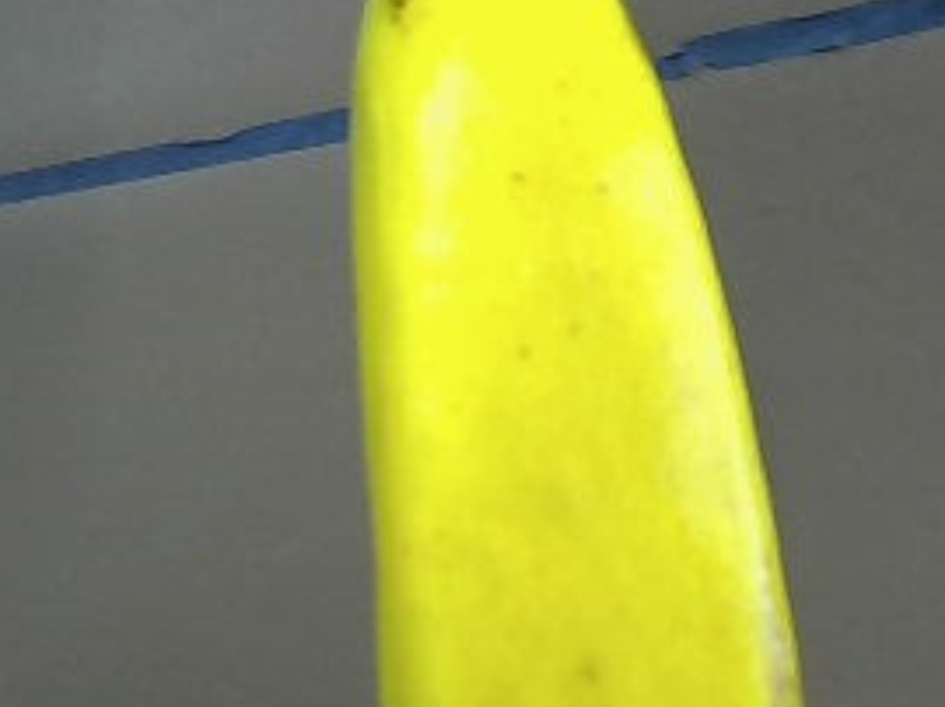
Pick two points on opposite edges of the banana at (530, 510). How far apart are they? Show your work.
Real size ~ 3.3 cm
Edges: (374, 528), (764, 485)
Apparent size = sqrt((764 - 374)**2 + (528 - 485)**2) = 392 px
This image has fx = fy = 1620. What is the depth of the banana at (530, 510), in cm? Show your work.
Depth = focal length * real size / apparent size = 1620 * 3.3 / 392 = 13.6 cm
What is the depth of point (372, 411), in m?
0.14
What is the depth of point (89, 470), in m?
0.51
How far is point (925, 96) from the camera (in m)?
0.38
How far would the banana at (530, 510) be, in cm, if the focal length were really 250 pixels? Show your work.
Depth = focal length * real size / apparent size = 250 * 3.3 / 392 = 2.1 cm
